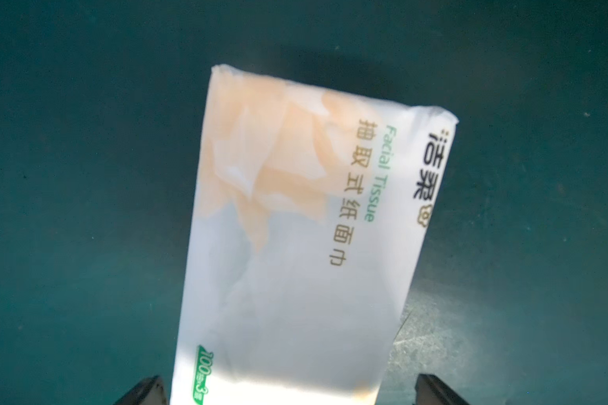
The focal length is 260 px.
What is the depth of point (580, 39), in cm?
11.8
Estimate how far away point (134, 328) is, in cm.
16.8
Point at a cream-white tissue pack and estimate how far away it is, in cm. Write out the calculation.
Position in the image: (322, 165)
Edges: (190, 239), (410, 282)
Apparent size = √((410 - 190)² + (282 - 239)²) = 224 px
Actual size ≈ 8.4 cm
Depth = focal length × actual size / apparent size = 260 × 8.4 / 224 = 9.8 cm
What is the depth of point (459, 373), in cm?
15.3
